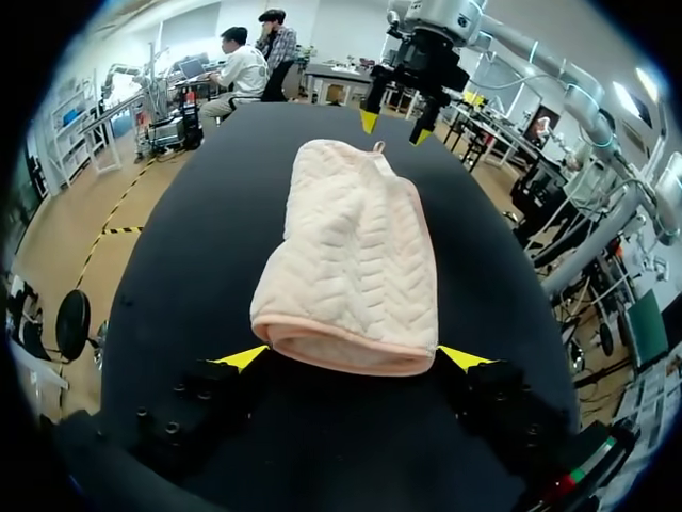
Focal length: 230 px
Find the distance between the towel at <356, 246> and the camera. Measure in m. -> 0.207
In this picture, how far from the camera is the point at <335, 267>? Measure in m. -> 0.174
Which is more close to camera, the point at <474, 152> or the point at <453, 313>? -> point at <453, 313>
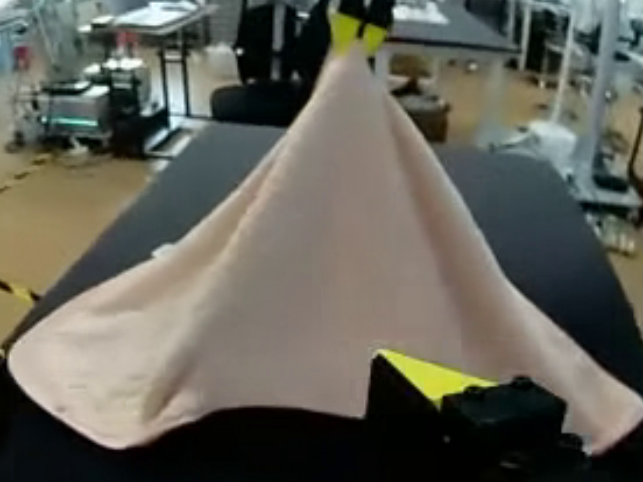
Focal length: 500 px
Find the distance between the towel at <327, 250> and the camera. Measure in m. -> 0.389
In this picture, how far from the camera is the point at <99, 96>? Measure in m. -> 2.402
Which is more close to camera, the point at <306, 380> or the point at <536, 26>? -> point at <306, 380>
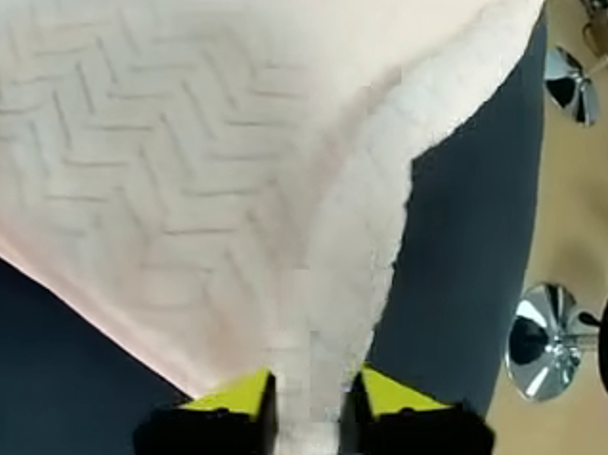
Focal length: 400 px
Find the distance between the towel at <140, 106> and the camera. Measure in m. -> 0.157
In this picture, how far from the camera is the point at <538, 306>? Measure in m. -> 1.092
Which is more close to camera, the point at <413, 31> or the point at <60, 398>? -> point at <60, 398>
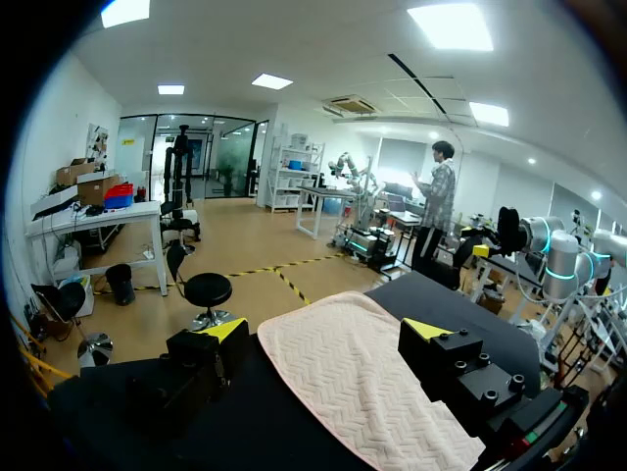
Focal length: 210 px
Find the distance between the towel at <362, 392> and the camera. Measure in m. -> 0.303
In this picture, how far from the camera is the point at <450, 102>? Measure in m. -> 2.048
Which is more close to camera, the point at <214, 133> or the point at <390, 172>? -> point at <214, 133>
